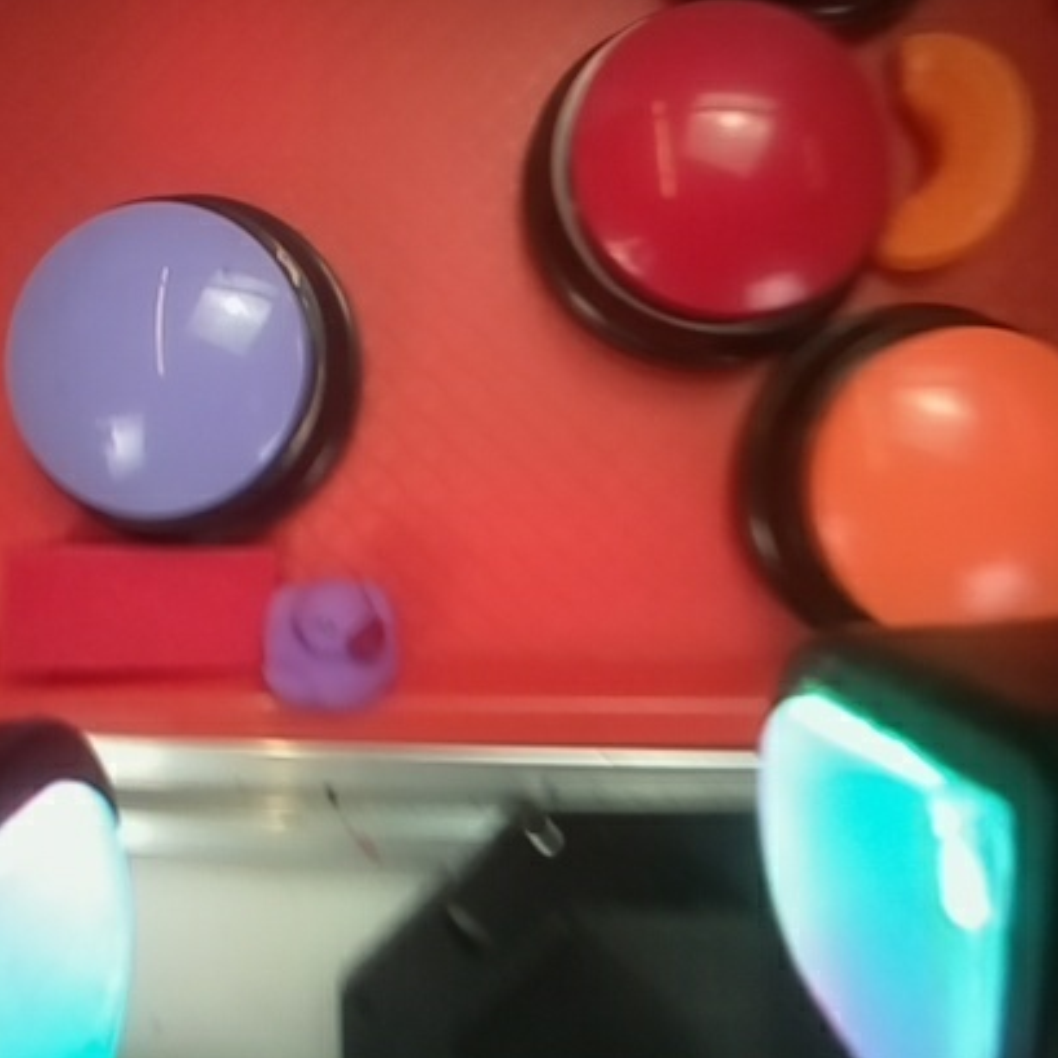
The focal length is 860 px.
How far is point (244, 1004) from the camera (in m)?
0.206
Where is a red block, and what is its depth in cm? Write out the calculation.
Location: (143, 606)
Opposite edges: (4, 609), (265, 612)
Size in pixels = sqrt((265 - 4)**2 + (612 - 609)**2) = 261 px
True size ~ 6.0 cm
Distance = focal length * true size / size in pixels = 860 * 6.0 / 261 = 19.8 cm
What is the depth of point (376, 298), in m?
0.215
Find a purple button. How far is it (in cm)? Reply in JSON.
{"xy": [159, 360], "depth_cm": 18.2}
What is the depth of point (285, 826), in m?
0.203
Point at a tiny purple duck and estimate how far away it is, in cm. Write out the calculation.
Location: (332, 645)
Opposite edges: (265, 644), (394, 644)
Size in pixels = 394 - 265 = 129 px
True size ~ 2.9 cm
Distance = focal length * true size / size in pixels = 860 * 2.9 / 129 = 19.3 cm
